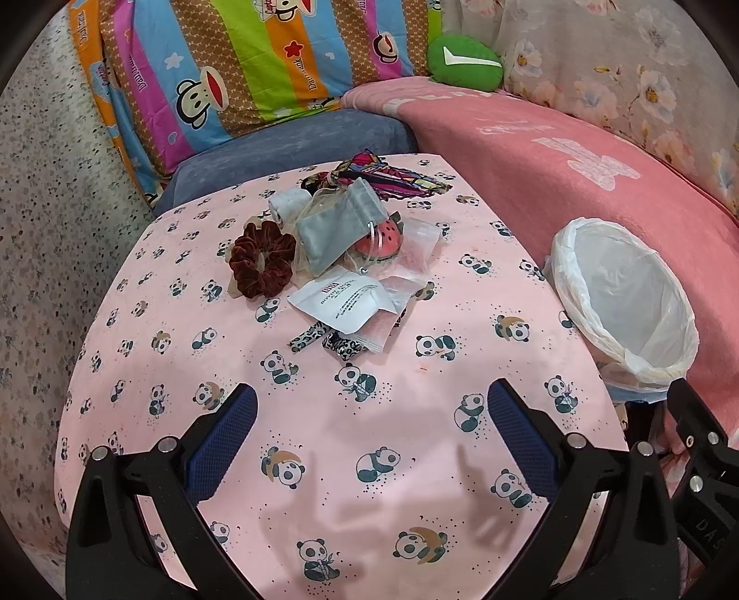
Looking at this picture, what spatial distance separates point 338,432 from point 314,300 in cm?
12.0

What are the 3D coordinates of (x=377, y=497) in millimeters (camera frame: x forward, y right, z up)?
(164, 5, -138)

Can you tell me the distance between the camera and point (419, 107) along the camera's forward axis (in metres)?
0.674

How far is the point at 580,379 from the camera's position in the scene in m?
0.197

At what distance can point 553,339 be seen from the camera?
0.748ft

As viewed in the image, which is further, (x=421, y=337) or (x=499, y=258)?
(x=499, y=258)

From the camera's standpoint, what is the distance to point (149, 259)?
395 millimetres

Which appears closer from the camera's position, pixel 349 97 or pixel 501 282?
pixel 501 282

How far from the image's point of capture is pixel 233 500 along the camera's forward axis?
0.530ft

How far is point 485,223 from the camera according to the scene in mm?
351

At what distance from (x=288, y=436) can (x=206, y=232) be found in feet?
1.236

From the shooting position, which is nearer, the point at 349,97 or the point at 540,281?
the point at 540,281

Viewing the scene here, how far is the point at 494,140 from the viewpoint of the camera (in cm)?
48.8

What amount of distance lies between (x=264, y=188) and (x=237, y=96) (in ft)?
1.973

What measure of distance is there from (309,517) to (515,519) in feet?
0.485

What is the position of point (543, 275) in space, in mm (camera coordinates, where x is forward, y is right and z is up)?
(308, 217, 30)

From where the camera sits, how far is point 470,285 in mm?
281

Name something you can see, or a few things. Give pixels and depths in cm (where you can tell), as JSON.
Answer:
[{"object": "leopard-print strip", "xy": [348, 348], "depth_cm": 22.4}, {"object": "panda-print table", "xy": [324, 462], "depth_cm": 18.4}, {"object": "grey pouch", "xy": [337, 226], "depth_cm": 28.5}, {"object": "white printed sachet", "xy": [339, 300], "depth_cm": 23.5}, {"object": "bin", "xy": [624, 295]}, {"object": "green cushion", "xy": [464, 60]}]
